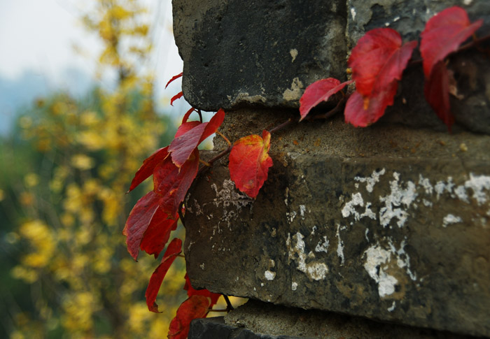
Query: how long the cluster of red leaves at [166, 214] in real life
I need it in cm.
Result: 17.0 centimeters.
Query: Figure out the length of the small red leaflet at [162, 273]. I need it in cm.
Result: 5.3 centimeters.
